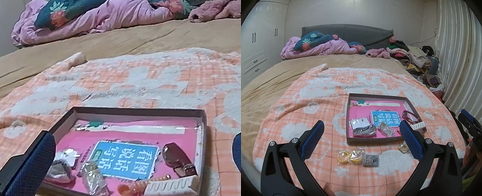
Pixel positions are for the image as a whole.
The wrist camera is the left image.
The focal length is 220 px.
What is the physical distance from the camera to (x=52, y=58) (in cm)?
118.0

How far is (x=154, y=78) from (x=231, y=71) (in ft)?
0.79

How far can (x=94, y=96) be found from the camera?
630mm

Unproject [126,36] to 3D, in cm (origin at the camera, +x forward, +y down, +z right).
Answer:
(129.9, -37.4, 3.3)

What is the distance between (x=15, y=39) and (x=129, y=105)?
157.8cm

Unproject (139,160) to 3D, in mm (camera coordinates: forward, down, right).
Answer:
(370, 109, 32)

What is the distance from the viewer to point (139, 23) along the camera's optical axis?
151.2cm

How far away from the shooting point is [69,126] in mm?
502

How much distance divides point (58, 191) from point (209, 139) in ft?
0.91

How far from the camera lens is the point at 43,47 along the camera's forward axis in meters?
1.54

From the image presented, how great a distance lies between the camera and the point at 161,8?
1499mm

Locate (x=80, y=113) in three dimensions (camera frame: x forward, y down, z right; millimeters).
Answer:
(520, 39, -95)

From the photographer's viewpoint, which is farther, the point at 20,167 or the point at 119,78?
the point at 119,78

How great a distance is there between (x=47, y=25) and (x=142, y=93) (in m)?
1.28

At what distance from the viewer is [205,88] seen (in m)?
0.55

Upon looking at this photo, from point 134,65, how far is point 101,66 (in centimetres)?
14.9

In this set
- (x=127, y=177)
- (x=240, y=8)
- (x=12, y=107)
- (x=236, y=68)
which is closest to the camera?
(x=127, y=177)

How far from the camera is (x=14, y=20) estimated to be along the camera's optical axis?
2633mm

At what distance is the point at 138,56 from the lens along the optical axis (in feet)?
2.87

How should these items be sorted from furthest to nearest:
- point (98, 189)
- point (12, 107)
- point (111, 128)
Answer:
point (12, 107) > point (111, 128) > point (98, 189)

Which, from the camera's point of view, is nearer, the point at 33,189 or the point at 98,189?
the point at 33,189

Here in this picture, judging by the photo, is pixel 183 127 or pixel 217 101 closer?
pixel 183 127

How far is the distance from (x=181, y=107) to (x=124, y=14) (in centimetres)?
119.3
